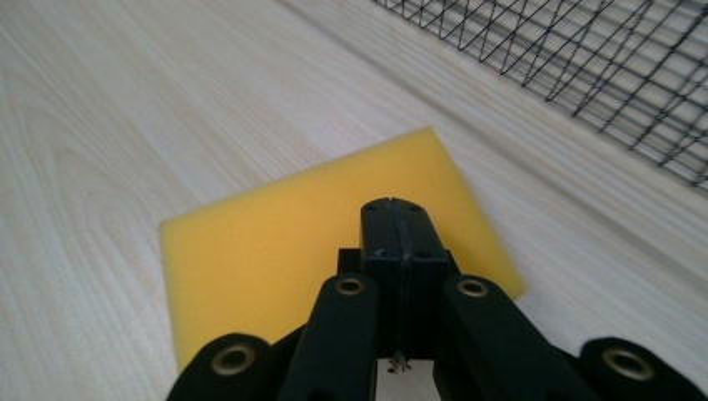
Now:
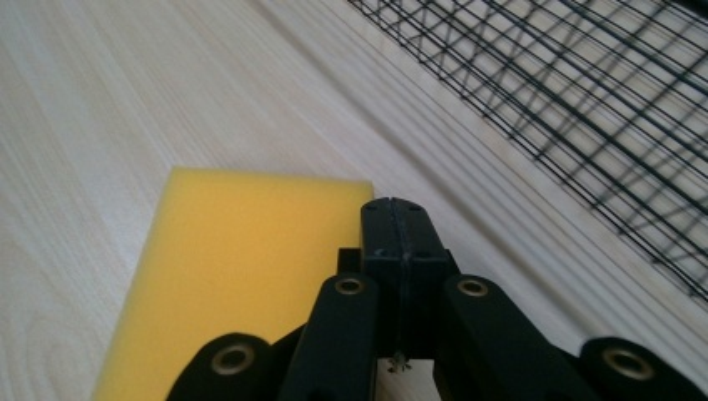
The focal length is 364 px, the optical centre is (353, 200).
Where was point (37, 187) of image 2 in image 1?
[82, 113]
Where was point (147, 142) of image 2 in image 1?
[167, 74]
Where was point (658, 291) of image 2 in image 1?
[554, 121]
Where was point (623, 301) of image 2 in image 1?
[530, 130]
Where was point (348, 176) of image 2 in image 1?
[323, 77]
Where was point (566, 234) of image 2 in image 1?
[487, 95]
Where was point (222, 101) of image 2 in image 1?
[224, 41]
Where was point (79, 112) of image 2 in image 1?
[111, 61]
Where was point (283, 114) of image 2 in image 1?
[271, 44]
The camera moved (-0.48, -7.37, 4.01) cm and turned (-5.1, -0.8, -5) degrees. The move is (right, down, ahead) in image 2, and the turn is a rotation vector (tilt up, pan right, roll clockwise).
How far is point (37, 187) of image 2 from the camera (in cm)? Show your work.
In image 1: (82, 113)
Lens distortion: small
With the camera's turn undone = (82, 113) rotated by (5.1, 0.8, 5) degrees = (92, 55)
Disparity in y = 55 − 187 = -132 px
Pixels from centre = 55 − 200 = -145 px
Depth = (focal length × move down − pixels from centre × move ahead) ÷ disparity = (364 × (-7.37) − (-145) × 4.01) ÷ (-132) = (-2682.68 − (-581.45)) ÷ (-132) = -2101.23 ÷ (-132) = 15.9 cm
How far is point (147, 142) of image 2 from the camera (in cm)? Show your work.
In image 1: (167, 74)
Lens distortion: small
With the camera's turn undone = (167, 74) rotated by (5.1, 0.8, 5) degrees = (180, 21)
Disparity in y = 21 − 142 = -121 px
Pixels from centre = 21 − 200 = -179 px
Depth = (focal length × move down − pixels from centre × move ahead) ÷ disparity = (364 × (-7.37) − (-179) × 4.01) ÷ (-121) = (-2682.68 − (-717.79)) ÷ (-121) = -1964.89 ÷ (-121) = 16.2 cm
